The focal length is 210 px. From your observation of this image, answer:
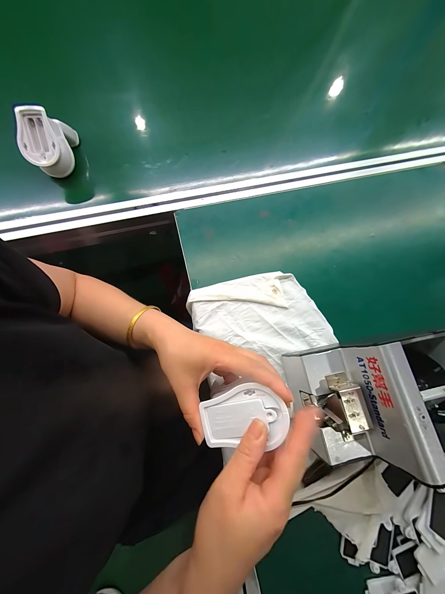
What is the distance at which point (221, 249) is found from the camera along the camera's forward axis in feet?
1.87

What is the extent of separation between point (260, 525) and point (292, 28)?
1.25 m

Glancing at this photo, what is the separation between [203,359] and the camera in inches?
8.82

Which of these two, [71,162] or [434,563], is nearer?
[434,563]

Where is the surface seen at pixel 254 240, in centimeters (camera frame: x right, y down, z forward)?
(8.0, -14.2, 53.5)

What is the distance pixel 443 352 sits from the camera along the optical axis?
240 millimetres

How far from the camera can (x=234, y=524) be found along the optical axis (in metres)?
0.16

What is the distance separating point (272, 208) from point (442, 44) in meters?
1.54

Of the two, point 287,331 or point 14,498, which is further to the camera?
point 287,331

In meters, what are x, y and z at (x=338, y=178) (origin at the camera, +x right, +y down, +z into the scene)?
(0.243, -0.247, 0.449)

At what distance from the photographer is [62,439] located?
0.17 metres

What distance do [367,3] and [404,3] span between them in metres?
0.31

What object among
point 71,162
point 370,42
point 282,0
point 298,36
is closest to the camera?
point 71,162

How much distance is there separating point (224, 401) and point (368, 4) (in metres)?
1.49

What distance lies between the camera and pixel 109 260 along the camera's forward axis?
29.75 inches

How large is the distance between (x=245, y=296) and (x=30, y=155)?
0.43 meters

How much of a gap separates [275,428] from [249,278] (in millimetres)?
232

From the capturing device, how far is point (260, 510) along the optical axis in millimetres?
166

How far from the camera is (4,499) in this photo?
13.5cm

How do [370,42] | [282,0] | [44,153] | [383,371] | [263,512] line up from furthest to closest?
[370,42] > [282,0] > [44,153] > [383,371] > [263,512]

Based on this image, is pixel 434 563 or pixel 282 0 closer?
pixel 434 563

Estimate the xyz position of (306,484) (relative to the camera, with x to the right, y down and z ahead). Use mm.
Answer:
(115, 255, 293)

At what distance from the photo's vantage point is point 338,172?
44.9cm
